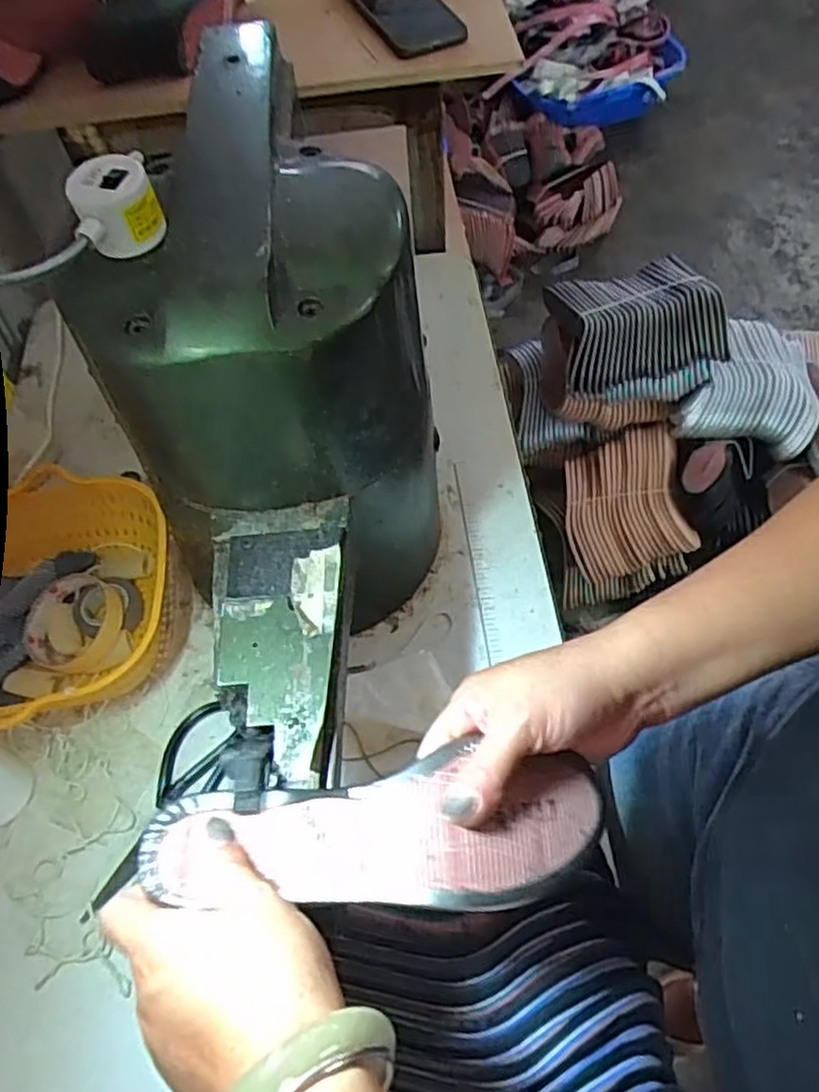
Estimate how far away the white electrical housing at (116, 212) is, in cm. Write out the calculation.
Opposite edges: (97, 156), (132, 259)
Physical size ~ 5.6 cm
Size in pixels = sqrt((132 - 97)**2 + (259 - 156)**2) = 109 px
Focal length ~ 720 px
Depth = focal length * physical size / size in pixels = 720 * 5.6 / 109 = 37.0 cm
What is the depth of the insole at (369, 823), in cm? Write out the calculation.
Opposite edges: (148, 826), (601, 823)
Physical size ~ 22.3 cm
Size in pixels = sqrt((601 - 148)**2 + (826 - 823)**2) = 453 px
Depth = focal length * physical size / size in pixels = 720 * 22.3 / 453 = 35.4 cm
